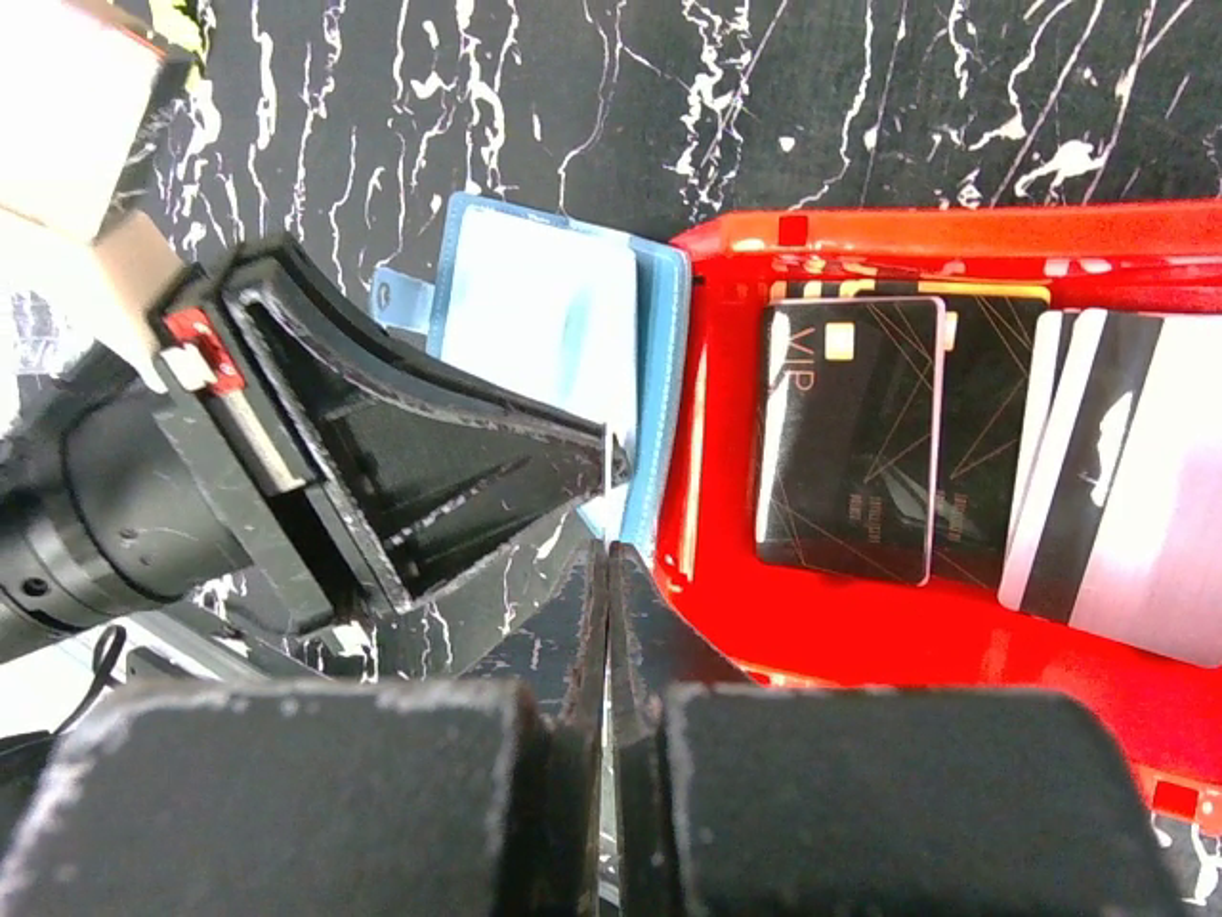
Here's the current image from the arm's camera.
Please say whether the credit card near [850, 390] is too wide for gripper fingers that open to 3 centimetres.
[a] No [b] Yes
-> [b] Yes
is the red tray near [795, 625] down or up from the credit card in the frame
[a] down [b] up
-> [a] down
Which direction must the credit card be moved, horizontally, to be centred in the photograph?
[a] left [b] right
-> [a] left
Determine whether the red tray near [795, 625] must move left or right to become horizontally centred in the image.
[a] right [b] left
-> [b] left
